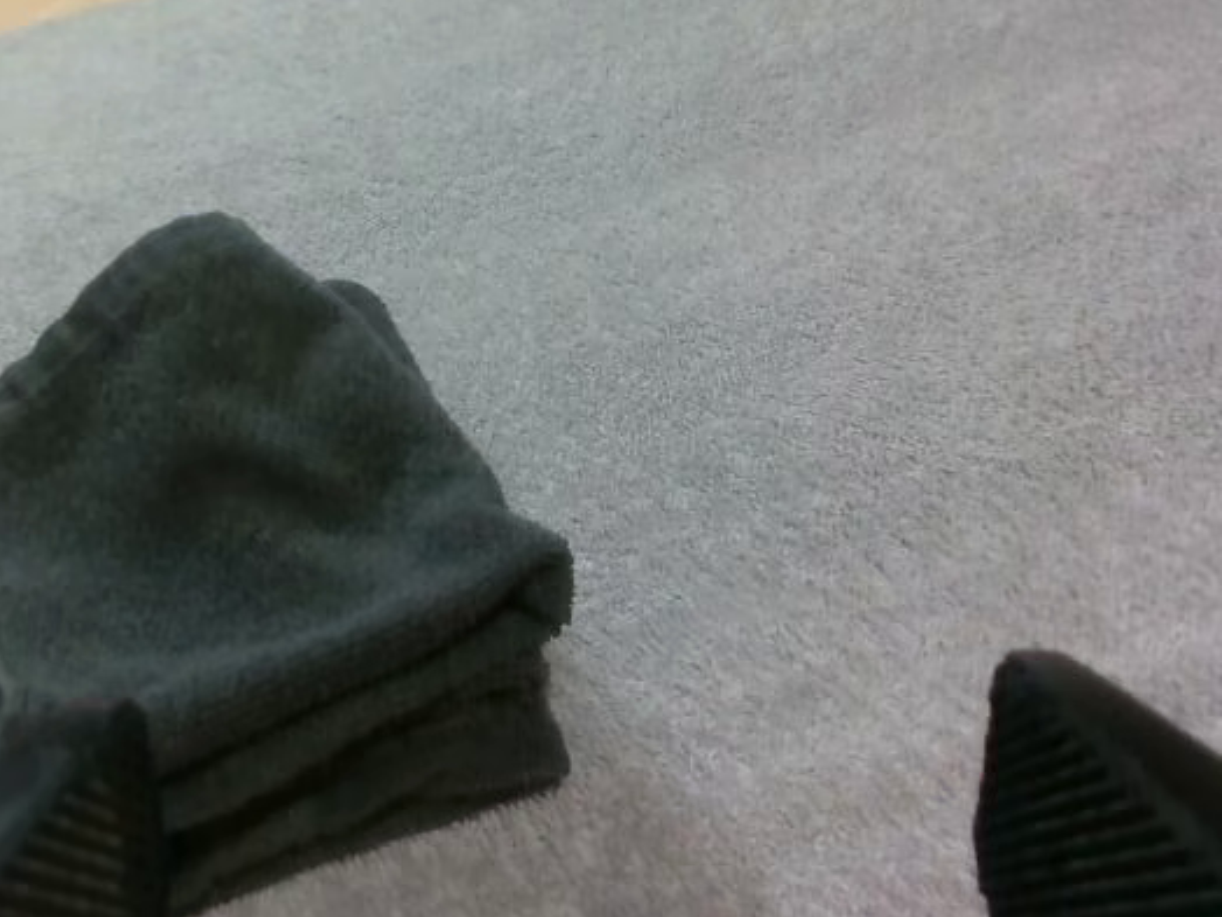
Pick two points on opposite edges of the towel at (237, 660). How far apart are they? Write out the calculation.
True span: about 16.0 cm
Opposite edges: (12, 364), (376, 843)
Span in the image = sqrt((376 - 12)^2 + (843 - 364)^2) = 602 px
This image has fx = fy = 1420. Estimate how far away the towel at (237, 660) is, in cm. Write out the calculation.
Distance = focal length * true span / span in the image = 1420 * 16.0 / 602 = 37.7 cm
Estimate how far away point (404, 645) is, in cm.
31.9
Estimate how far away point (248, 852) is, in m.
0.328
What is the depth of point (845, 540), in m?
0.384
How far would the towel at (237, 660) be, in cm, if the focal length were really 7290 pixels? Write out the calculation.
Distance = focal length * true span / span in the image = 7290 * 16.0 / 602 = 193.8 cm
